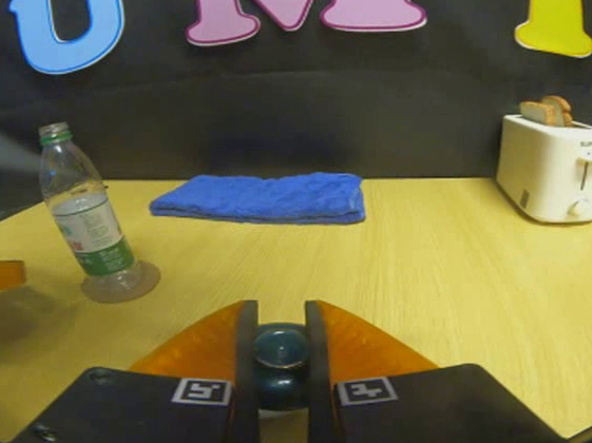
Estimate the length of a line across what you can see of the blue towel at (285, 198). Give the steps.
True size: about 33.2 cm
Endpoints: (158, 198), (362, 198)
Size in the image = 362 - 158 = 204 px
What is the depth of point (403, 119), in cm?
53.4
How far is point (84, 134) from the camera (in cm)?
67.7
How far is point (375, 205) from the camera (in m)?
0.504
